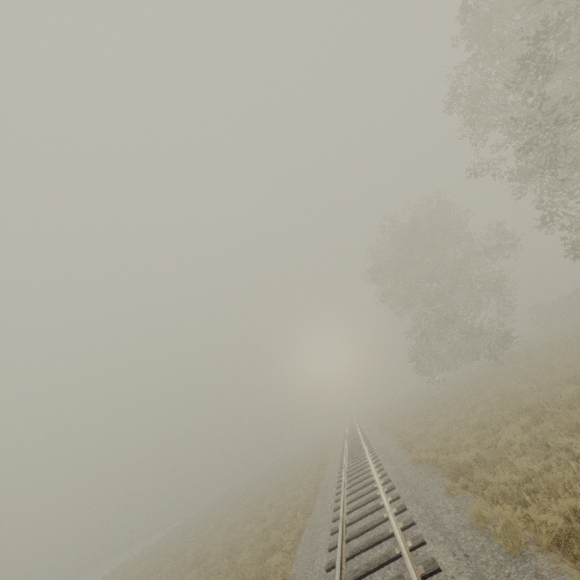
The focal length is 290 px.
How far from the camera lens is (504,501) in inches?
270

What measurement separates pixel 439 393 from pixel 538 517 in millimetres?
27219

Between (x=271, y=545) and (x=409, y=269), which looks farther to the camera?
(x=409, y=269)

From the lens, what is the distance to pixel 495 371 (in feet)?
81.3

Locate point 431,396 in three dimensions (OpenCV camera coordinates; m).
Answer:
(14.32, 10.75, 29.28)

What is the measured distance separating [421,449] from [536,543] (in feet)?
30.0

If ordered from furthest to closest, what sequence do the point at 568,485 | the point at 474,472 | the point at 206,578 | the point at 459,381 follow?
the point at 459,381
the point at 206,578
the point at 474,472
the point at 568,485

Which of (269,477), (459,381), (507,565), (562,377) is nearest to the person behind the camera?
(507,565)

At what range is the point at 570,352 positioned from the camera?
643 inches

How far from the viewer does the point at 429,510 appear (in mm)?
7703

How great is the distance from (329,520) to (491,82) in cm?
1975

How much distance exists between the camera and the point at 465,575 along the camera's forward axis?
483 centimetres

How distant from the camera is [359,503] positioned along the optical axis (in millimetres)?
10398

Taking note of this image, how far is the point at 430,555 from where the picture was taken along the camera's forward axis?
571 centimetres

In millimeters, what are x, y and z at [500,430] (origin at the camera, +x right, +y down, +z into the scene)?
(8282, 5503, 11398)

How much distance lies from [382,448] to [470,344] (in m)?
12.7

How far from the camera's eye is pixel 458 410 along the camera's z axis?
61.3ft

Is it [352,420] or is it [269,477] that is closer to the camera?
[269,477]

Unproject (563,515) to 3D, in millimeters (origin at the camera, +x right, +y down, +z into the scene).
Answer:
(4980, 4104, 5285)

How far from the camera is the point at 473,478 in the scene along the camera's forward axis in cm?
884

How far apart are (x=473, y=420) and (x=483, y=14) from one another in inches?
683

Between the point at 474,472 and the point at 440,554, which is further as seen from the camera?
the point at 474,472

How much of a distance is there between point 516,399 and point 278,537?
12.8 metres
